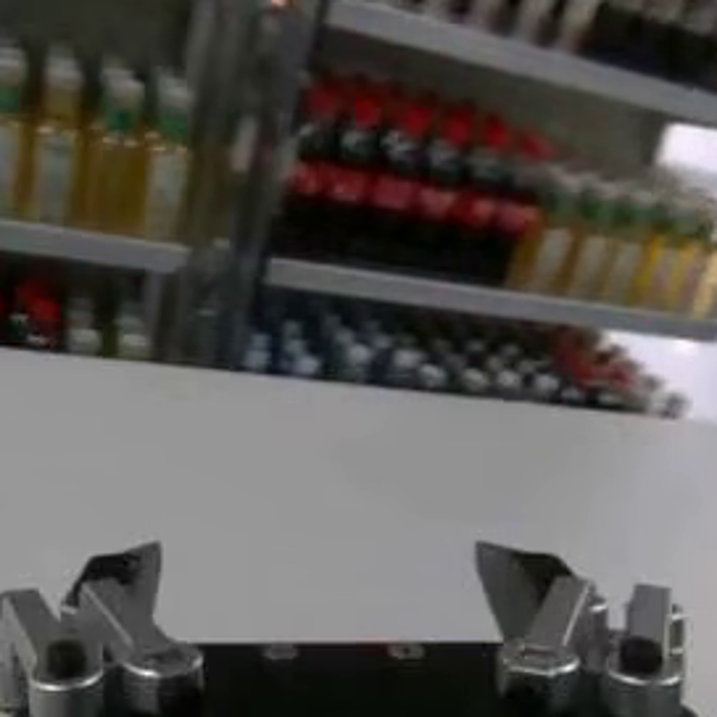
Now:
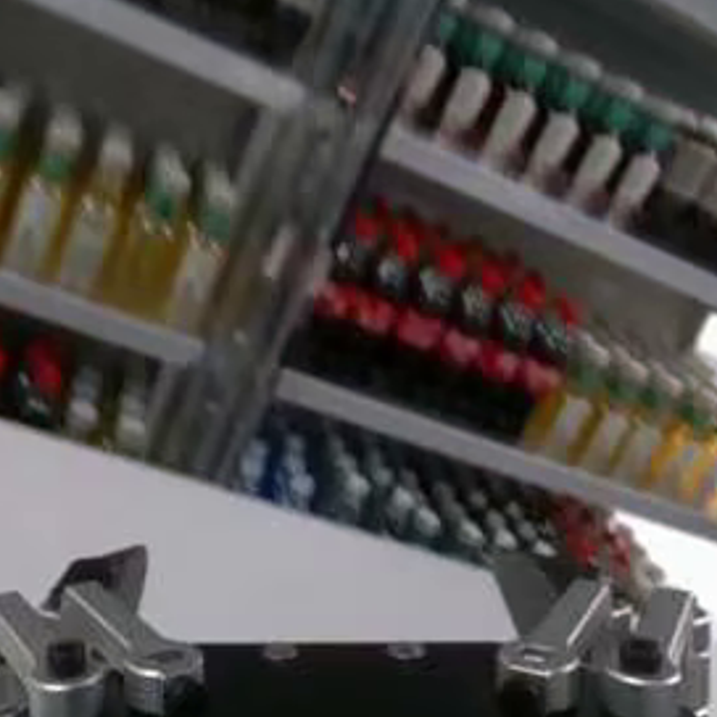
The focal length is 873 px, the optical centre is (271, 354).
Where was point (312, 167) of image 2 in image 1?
[258, 50]
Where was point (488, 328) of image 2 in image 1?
[459, 178]
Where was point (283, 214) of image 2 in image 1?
[240, 104]
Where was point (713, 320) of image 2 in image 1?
[672, 129]
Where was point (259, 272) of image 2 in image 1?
[227, 167]
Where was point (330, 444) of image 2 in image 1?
[326, 321]
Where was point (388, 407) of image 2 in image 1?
[377, 274]
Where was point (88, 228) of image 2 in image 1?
[51, 154]
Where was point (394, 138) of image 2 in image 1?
[335, 4]
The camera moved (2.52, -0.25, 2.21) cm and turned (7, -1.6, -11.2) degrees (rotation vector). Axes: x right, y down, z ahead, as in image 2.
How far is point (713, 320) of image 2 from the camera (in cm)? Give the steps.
Same point in image 1: (672, 129)
Lens distortion: small
Corrected for the turn = (672, 129) rotated by (-7, 1.6, 11.2) degrees = (720, 320)
Parallax in x = 720 - 713 = 7 px, too small to triangulate
Depth ≈ 170.3 cm
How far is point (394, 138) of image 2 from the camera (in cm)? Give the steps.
Same point in image 1: (335, 4)
Lens distortion: small
Corrected for the turn = (335, 4) rotated by (-7, 1.6, 11.2) degrees = (411, 141)
Parallax in x = 411 - 394 = 17 px
Pixels from centre = 411 - 271 = 140 px
Depth = (focal length · move right - pixels from centre · move ahead) / parallax = (873 · 2.52 - 140 · 2.21) / 17 = (2199.96 - 309.4) / 17 = 1890.56 / 17 = 111.2 cm
